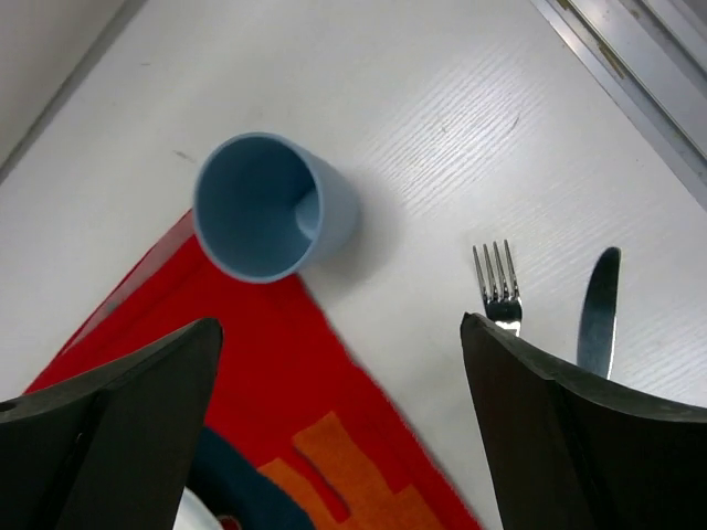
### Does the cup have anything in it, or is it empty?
The cup looks empty.

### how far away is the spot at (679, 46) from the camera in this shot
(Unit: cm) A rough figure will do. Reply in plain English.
Along the camera's viewing axis, the spot at (679, 46) is 26 centimetres out.

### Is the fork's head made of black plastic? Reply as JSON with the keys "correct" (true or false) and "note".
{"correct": false, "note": "The fork's head is shiny silver and looks like metal."}

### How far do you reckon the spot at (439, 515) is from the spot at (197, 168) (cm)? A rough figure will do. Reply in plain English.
The 3D distance between the spot at (439, 515) and the spot at (197, 168) comes to 33 centimetres.

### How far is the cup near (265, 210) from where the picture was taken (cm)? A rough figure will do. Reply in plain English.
The camera's distance to the cup near (265, 210) comes out to 30 centimetres.

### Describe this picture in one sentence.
Two dark gripper fingers reach over a white surface that holds a blue cup, a fork, a knife and a red cloth with orange and dark blue patches.

